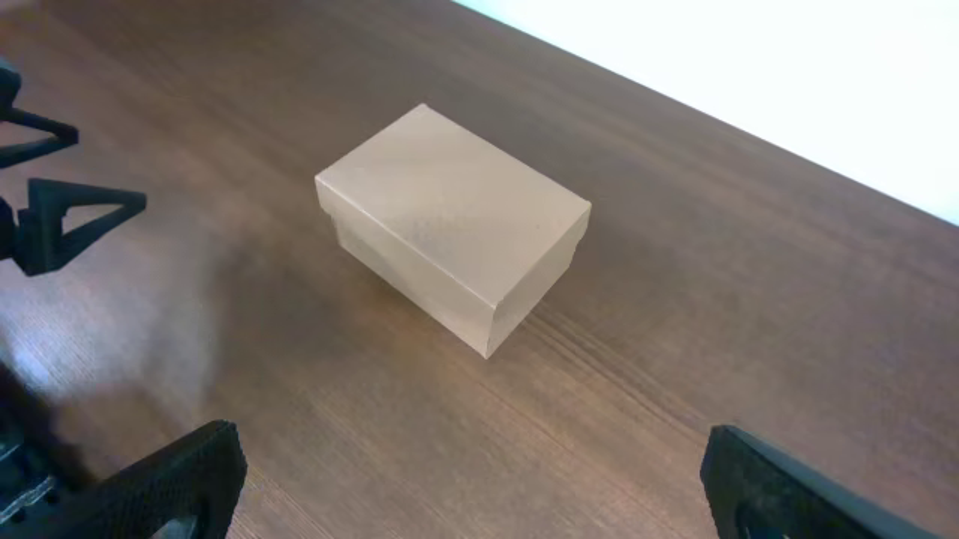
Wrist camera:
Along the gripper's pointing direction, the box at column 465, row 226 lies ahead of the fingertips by 30 centimeters.
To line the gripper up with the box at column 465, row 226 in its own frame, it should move 1 centimeter left and 6 centimeters down.
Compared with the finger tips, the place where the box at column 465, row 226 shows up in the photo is higher.
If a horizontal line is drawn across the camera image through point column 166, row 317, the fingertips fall below it.
